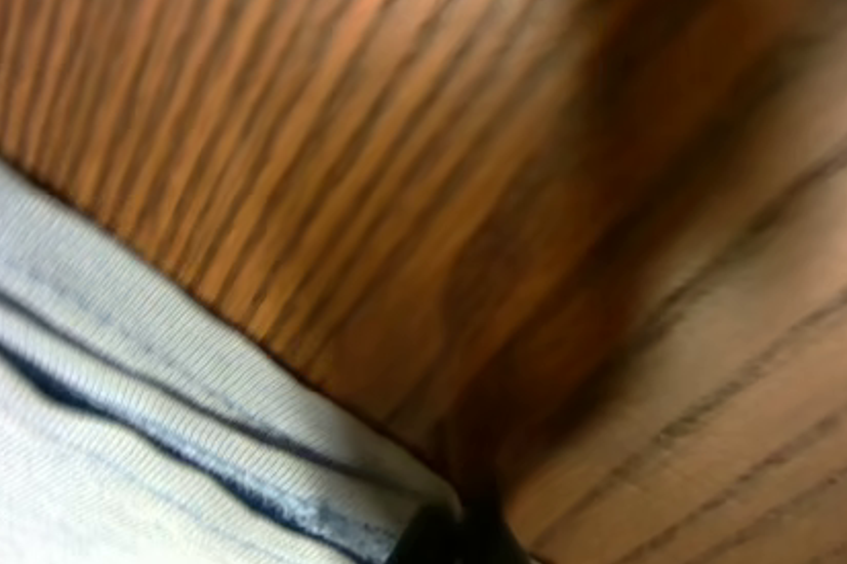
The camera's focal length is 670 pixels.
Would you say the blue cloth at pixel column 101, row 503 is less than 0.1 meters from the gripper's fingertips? yes
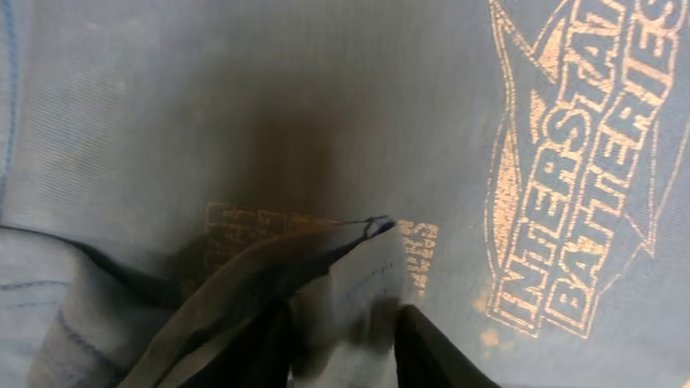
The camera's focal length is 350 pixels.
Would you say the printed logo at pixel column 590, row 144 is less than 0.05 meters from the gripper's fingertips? no
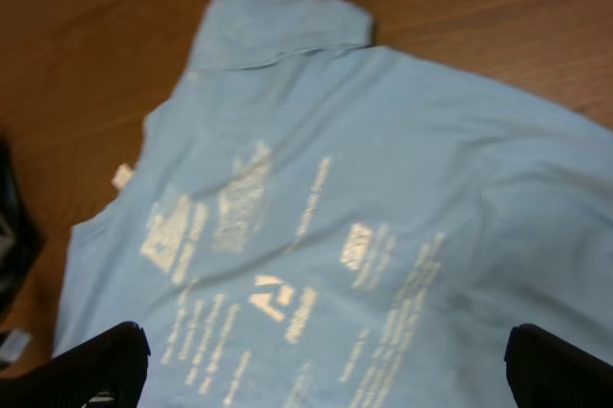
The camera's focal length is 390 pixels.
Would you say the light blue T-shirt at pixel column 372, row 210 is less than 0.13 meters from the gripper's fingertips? no
